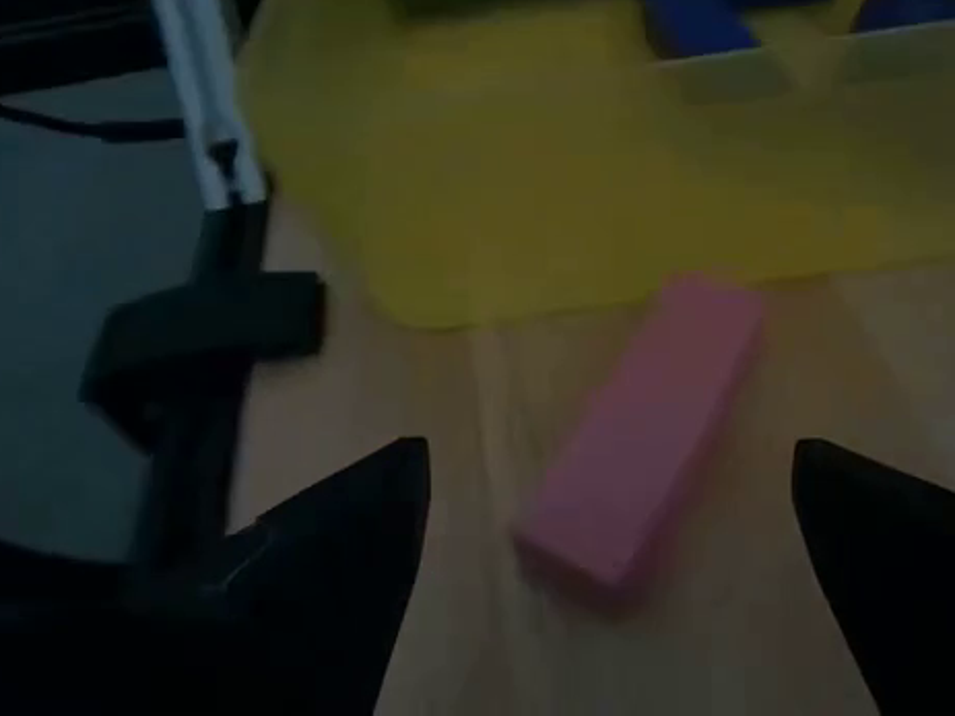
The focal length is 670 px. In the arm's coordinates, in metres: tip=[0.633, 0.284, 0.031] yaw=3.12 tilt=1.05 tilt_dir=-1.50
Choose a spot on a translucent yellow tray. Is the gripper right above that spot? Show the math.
Translucent yellow tray: at (714, 159)
Where the gripper would land: (627, 520)
Gap right in the image ≈ 0.026 m
Gap up in the image ≈ 0.065 m
Image right, in the arm's axes = (cos(yaw), sin(yaw)) = (cos(3.12), sin(3.12)) = (-1.000, 0.022)
Image up, in the arm's axes = (-sin(yaw), cos(yaw)) = (-0.022, -1.000)
Move = gap right × image right + gap up × image up = 0.026 × (-1.000, 0.022) + 0.065 × (-0.022, -1.000) = (-0.027, -0.064) m
Target = tip + move = (0.633, 0.284) + (-0.027, -0.064) = (0.606, 0.220) m
Distance to move = √((-0.027)² + (-0.064)²) = 0.069 m
Lined up (within 0.02 m)? 0.069 ≥ 0.02, so no
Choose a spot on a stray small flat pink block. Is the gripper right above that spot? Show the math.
Stray small flat pink block: at (640, 428)
Where the gripper would land: (627, 520)
Gap right in the image ≈ 0.005 m
Gap up in the image ≈ 0.020 m
Image right, in the arm's axes = (cos(yaw), sin(yaw)) = (cos(3.12), sin(3.12)) = (-1.000, 0.022)
Image up, in the arm's axes = (-sin(yaw), cos(yaw)) = (-0.022, -1.000)
Move = gap right × image right + gap up × image up = 0.005 × (-1.000, 0.022) + 0.020 × (-0.022, -1.000) = (-0.005, -0.020) m
Target = tip + move = (0.633, 0.284) + (-0.005, -0.020) = (0.628, 0.264) m
Distance to move = √((-0.005)² + (-0.020)²) = 0.021 m
Lined up (within 0.02 m)? 0.021 ≥ 0.02, so no
